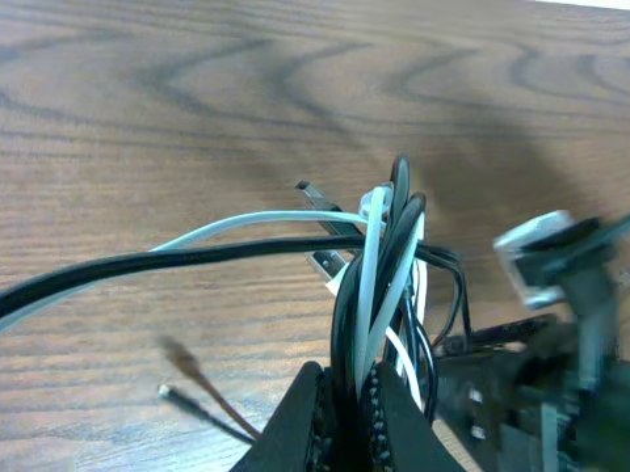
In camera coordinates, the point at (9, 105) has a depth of 12 inches.
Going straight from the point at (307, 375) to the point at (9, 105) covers 13 inches.
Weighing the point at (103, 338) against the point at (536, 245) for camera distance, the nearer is the point at (536, 245).
